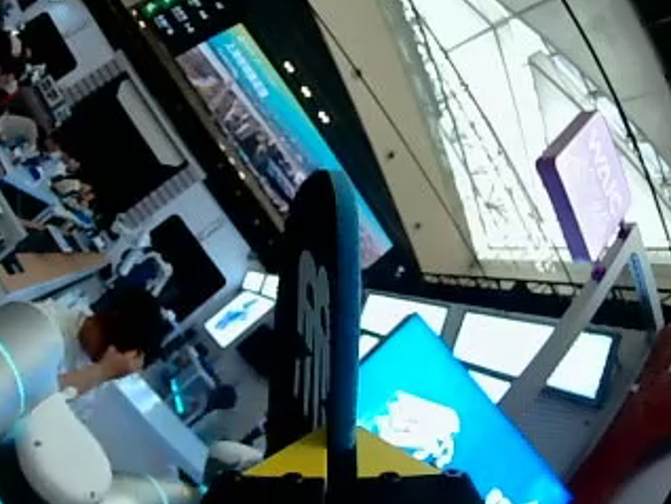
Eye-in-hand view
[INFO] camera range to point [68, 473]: 0.29 metres
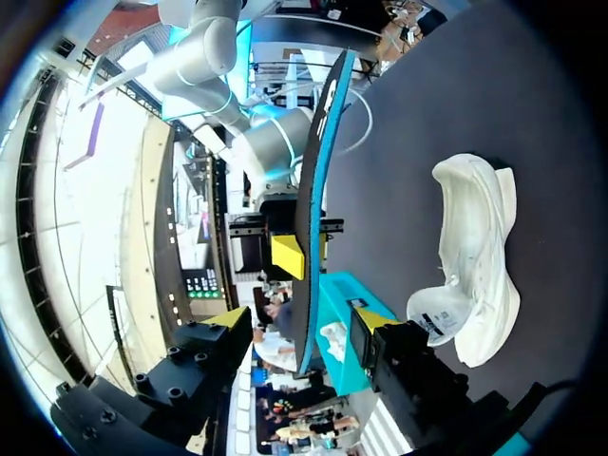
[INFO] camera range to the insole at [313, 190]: 0.11 metres
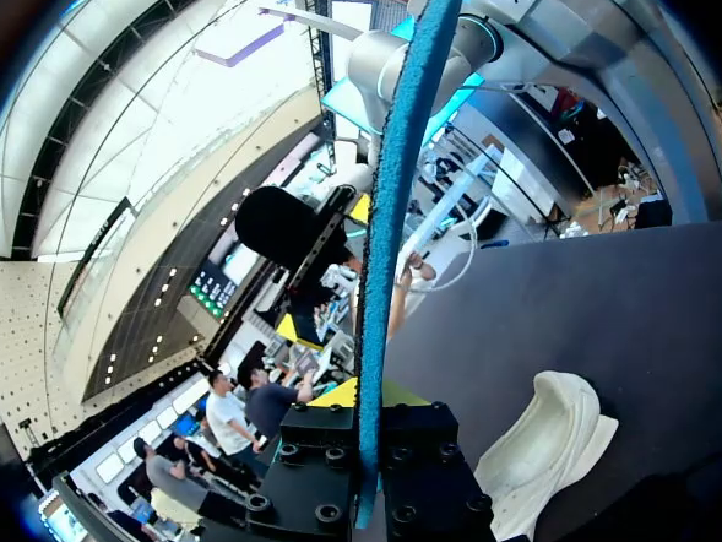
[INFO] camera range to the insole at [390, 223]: 0.06 metres
